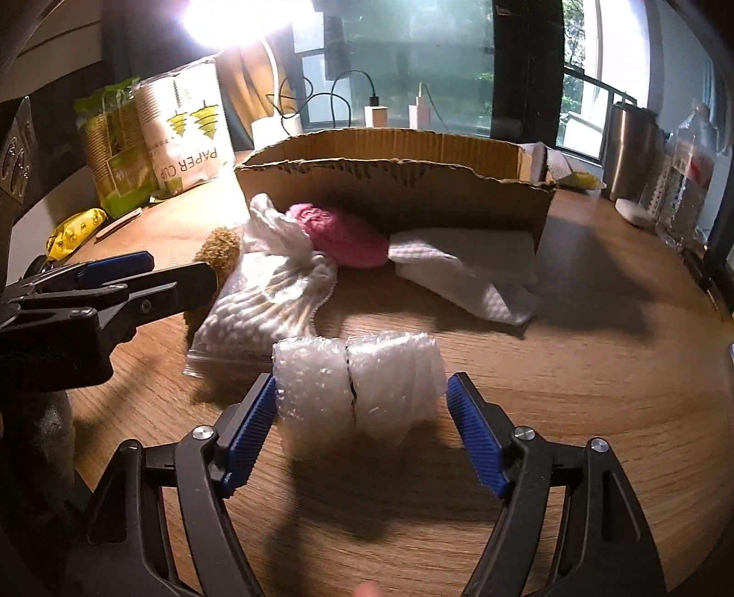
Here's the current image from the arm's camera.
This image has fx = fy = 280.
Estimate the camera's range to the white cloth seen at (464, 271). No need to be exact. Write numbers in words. sixteen centimetres
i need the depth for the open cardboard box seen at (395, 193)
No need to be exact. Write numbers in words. nineteen centimetres
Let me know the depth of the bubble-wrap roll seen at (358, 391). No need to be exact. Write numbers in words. ten centimetres
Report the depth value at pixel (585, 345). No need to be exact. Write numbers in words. fourteen centimetres
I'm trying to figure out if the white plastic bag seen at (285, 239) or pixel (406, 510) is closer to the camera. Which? pixel (406, 510)
